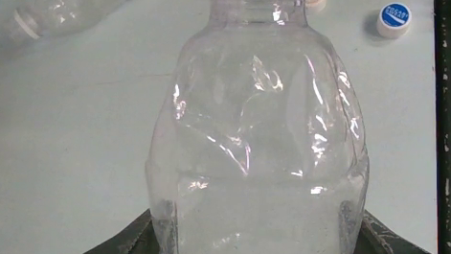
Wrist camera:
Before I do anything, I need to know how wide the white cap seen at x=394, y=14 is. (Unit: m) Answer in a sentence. The white cap seen at x=394, y=14 is roughly 0.030 metres across.
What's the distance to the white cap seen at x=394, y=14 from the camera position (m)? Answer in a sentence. The picture puts the white cap seen at x=394, y=14 at a depth of 0.374 metres.
